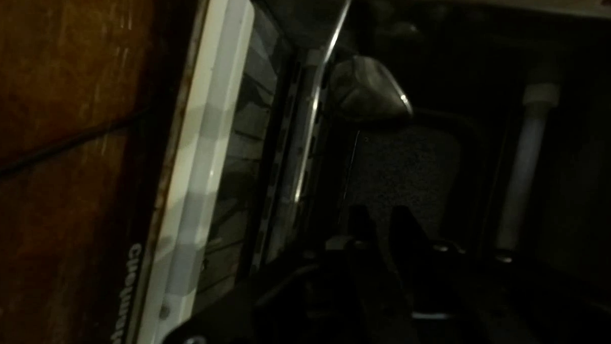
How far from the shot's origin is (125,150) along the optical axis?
0.146 meters

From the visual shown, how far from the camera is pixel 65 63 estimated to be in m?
0.112

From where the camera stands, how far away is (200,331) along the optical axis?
0.082m

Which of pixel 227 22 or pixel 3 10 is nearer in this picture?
pixel 3 10

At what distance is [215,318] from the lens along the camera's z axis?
0.086 meters

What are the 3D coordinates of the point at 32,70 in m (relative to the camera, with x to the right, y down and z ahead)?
(-0.076, -0.028, 0.103)

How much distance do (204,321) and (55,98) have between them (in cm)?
8.2

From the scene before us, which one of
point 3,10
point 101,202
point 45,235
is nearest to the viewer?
point 3,10

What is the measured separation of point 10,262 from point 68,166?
3.3 centimetres

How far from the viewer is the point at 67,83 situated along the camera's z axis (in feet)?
0.375

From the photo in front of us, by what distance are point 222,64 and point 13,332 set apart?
11.0cm

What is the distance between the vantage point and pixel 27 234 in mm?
113

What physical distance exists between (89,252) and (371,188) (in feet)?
0.783

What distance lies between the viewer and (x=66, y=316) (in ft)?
0.451

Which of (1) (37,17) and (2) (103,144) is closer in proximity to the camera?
(1) (37,17)

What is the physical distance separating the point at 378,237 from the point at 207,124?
0.236 ft

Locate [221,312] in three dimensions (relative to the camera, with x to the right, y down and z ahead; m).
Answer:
(-0.020, 0.033, 0.088)

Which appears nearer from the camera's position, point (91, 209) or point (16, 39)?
point (16, 39)

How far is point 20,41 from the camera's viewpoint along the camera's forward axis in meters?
0.098

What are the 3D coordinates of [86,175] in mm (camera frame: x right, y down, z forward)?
(-77, 1, 130)

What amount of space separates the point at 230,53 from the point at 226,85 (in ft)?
0.036

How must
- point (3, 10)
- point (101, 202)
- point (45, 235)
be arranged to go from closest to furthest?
point (3, 10), point (45, 235), point (101, 202)

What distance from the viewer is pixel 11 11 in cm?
9.4
